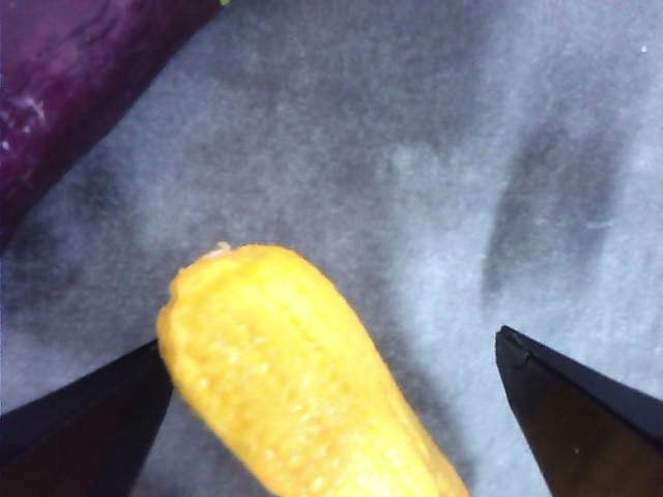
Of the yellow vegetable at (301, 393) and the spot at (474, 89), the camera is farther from the spot at (474, 89).
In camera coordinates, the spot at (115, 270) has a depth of 13.2 centimetres.
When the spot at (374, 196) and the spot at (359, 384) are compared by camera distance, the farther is the spot at (374, 196).
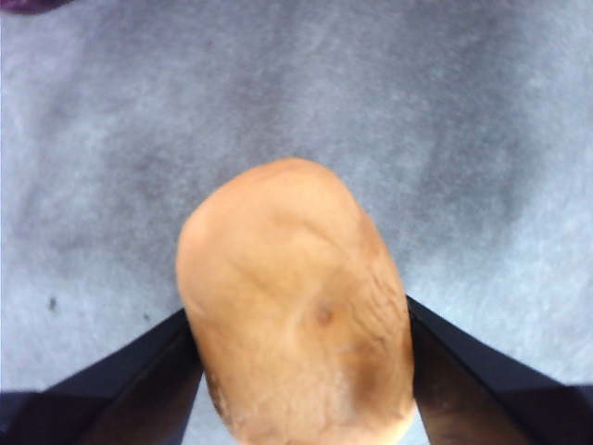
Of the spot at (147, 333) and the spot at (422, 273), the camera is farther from the spot at (422, 273).
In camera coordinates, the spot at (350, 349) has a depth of 9.4 centimetres.
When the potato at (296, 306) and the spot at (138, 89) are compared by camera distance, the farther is the spot at (138, 89).
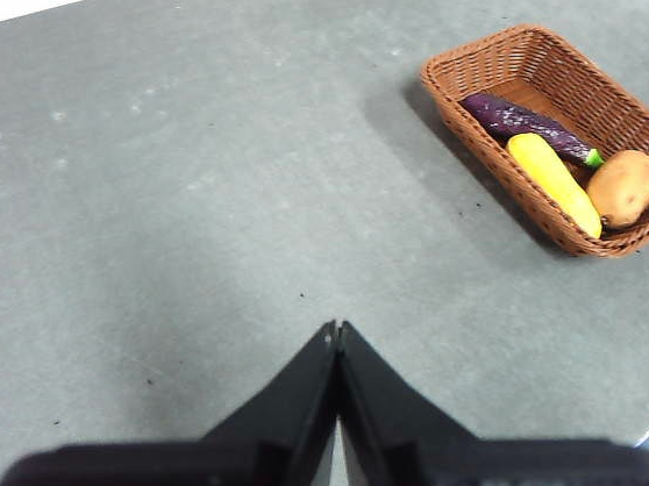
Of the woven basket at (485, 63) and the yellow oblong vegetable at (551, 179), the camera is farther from the woven basket.
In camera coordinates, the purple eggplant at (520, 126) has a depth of 56.2 centimetres.
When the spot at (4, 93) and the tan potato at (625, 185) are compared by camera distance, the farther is the spot at (4, 93).
